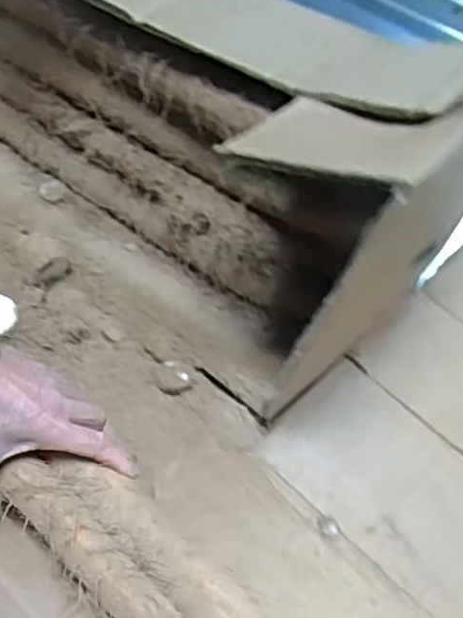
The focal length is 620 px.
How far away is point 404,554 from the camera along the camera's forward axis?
518mm

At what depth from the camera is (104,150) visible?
2.149 feet

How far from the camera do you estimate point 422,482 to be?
551mm

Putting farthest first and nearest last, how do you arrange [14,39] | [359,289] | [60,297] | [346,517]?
1. [14,39]
2. [60,297]
3. [346,517]
4. [359,289]

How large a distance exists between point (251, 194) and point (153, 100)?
12.3 cm

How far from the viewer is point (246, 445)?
1.810ft

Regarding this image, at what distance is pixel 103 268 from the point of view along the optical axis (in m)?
0.646

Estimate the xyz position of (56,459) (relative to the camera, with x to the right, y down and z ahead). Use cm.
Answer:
(-13.2, 11.3, 44.5)

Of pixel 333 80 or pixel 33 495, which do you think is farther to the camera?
pixel 333 80

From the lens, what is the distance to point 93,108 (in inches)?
25.20

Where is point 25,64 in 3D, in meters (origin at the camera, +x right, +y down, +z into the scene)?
(-0.218, -0.248, 0.676)

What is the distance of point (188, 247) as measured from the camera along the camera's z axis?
63.2 centimetres

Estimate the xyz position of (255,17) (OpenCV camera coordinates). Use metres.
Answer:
(0.013, -0.241, 0.605)

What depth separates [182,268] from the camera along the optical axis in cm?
66.3

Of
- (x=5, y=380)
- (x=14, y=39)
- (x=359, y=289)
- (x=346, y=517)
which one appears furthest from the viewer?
(x=14, y=39)

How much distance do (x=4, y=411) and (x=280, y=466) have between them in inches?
9.86

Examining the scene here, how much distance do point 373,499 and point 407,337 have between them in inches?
6.43

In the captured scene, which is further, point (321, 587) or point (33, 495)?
point (321, 587)

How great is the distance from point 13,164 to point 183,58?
272mm

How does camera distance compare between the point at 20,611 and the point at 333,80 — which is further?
the point at 333,80

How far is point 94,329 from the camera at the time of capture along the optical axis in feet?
1.951

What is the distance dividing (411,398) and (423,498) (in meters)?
0.090

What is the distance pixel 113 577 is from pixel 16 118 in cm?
52.3
